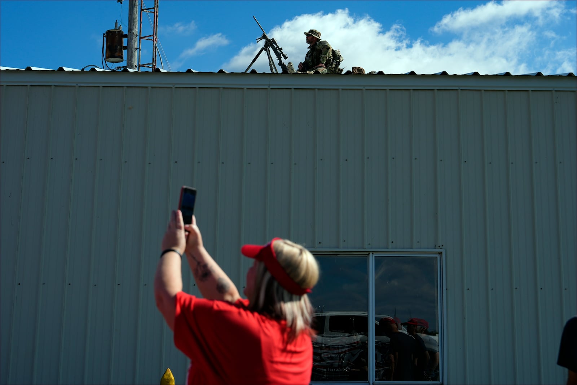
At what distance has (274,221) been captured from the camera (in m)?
5.38

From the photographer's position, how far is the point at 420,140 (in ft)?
18.2

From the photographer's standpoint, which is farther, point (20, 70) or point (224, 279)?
point (20, 70)

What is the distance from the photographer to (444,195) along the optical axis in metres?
5.45

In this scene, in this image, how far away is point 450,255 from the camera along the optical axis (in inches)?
210

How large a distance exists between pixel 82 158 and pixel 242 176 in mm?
1708

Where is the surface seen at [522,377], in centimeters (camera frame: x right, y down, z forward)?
(233, 185, 518)

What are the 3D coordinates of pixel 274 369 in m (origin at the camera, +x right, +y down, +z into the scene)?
(-0.05, 0.67, 1.97)

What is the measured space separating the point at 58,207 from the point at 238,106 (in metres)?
2.15

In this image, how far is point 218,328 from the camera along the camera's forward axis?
1.93 m

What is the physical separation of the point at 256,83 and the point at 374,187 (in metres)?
1.69

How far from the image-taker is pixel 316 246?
209 inches

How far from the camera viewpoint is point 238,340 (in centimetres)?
193

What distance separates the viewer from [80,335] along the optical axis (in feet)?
17.0

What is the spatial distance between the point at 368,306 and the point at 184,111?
2828mm

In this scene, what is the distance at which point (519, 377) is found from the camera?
17.0 feet

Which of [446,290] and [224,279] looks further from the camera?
[446,290]

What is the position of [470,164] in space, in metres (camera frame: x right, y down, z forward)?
(1.93, -0.29, 5.51)

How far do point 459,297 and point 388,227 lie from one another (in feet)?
3.29

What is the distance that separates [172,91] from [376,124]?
223 cm

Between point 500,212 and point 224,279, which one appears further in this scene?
point 500,212
